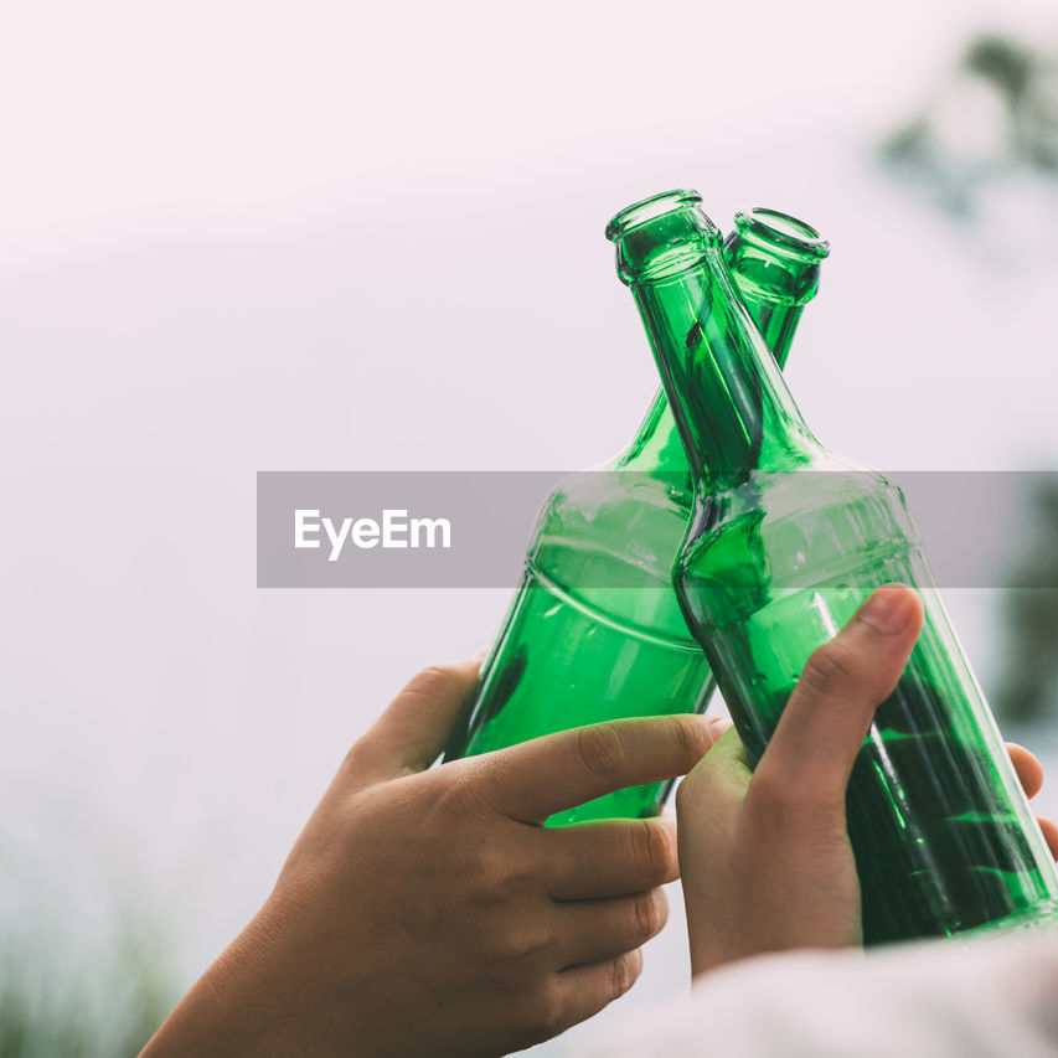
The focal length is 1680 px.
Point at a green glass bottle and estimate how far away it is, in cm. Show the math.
Position in the image: (810, 584)
Edge pixels: (625, 210), (987, 922)
Span in pixels = √((987 − 625)² + (922 − 210)²) = 799 px
Physical span ≈ 22.5 cm
Depth = focal length × physical span ÷ span in pixels = 1680 × 22.5 ÷ 799 = 47.3 cm
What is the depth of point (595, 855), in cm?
52.6
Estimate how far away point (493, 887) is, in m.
0.524
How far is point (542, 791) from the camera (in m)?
0.511
